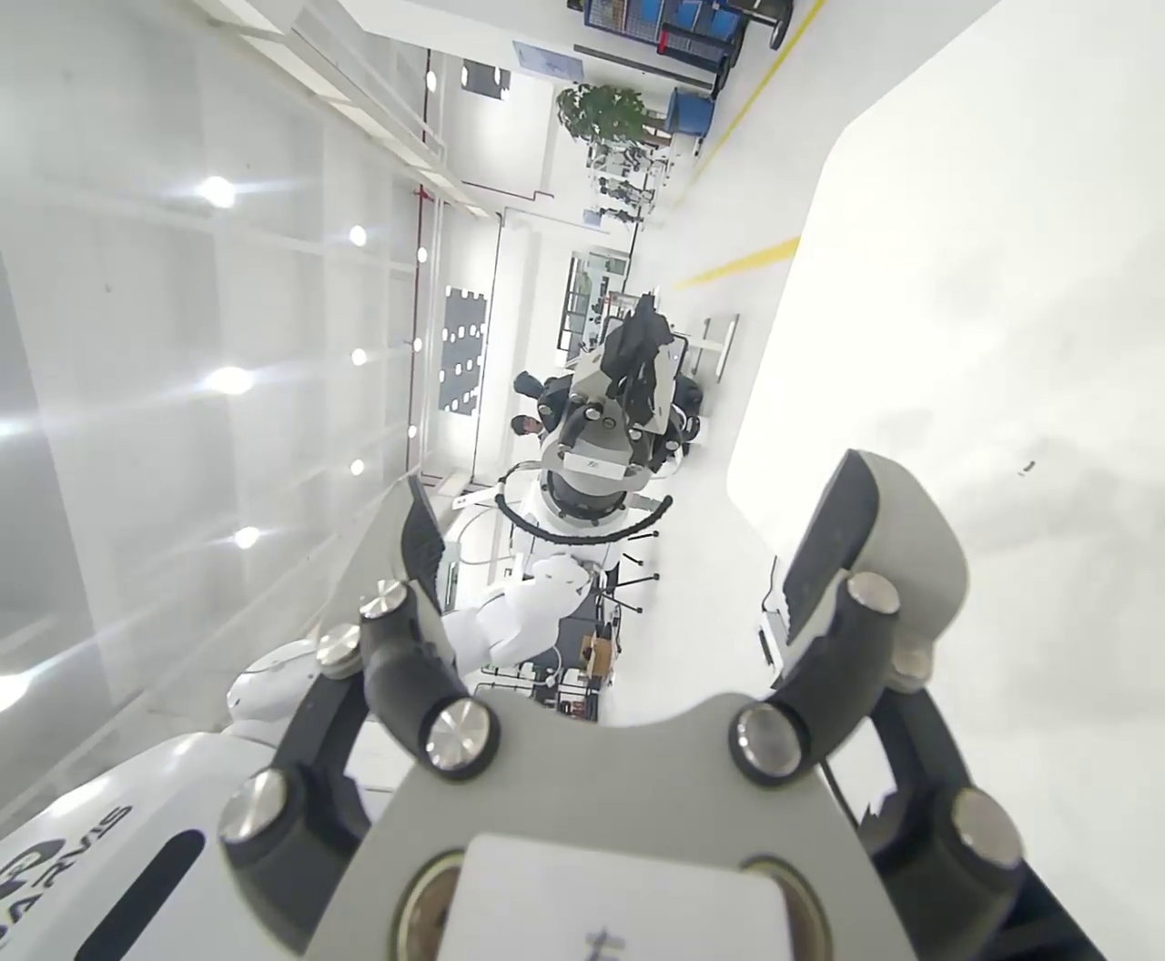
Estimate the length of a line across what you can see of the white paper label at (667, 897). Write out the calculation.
True size ≈ 3.7 cm
Endpoints: (454, 897), (783, 897)
Apparent size = 783 − 454 = 329 px
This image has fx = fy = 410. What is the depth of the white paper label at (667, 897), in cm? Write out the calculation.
Depth = focal length × true size ÷ apparent size = 410 × 3.7 ÷ 329 = 4.6 cm
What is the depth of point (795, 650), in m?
0.073
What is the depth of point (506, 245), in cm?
721.5
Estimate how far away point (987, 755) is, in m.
0.261
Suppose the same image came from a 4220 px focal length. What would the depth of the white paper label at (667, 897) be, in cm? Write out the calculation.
Depth = focal length × true size ÷ apparent size = 4220 × 3.7 ÷ 329 = 47.5 cm
